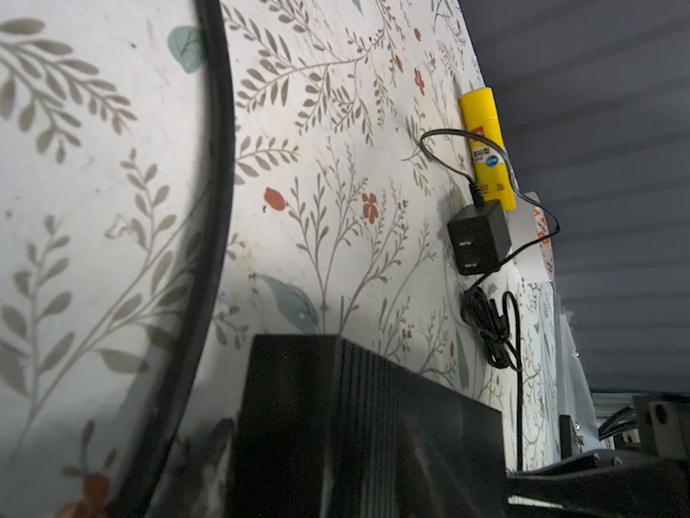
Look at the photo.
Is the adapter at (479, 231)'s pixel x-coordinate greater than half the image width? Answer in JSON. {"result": "yes"}
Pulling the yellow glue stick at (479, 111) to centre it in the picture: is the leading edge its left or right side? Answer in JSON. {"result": "left"}
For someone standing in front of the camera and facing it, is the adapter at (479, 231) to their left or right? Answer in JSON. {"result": "left"}
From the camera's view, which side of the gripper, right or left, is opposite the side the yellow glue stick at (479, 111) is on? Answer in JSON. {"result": "left"}
